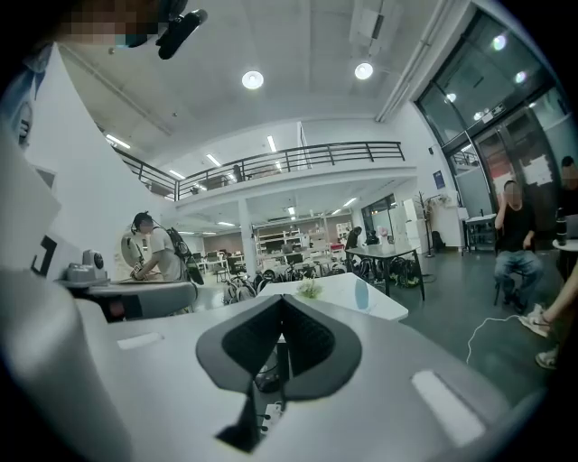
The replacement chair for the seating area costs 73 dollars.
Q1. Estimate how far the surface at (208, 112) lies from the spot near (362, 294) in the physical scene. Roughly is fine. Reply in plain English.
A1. Looks like 566 cm.

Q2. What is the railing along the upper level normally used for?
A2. It is normally used to prevent people from falling over the edge.

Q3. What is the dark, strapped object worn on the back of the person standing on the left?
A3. It is a backpack.

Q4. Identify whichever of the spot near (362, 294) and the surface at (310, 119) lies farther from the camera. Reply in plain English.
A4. The surface at (310, 119).

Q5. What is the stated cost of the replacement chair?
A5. 73 dollars

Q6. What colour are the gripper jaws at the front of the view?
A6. The gripper jaws are black.

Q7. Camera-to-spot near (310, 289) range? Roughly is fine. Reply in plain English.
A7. It's 66 cm away.

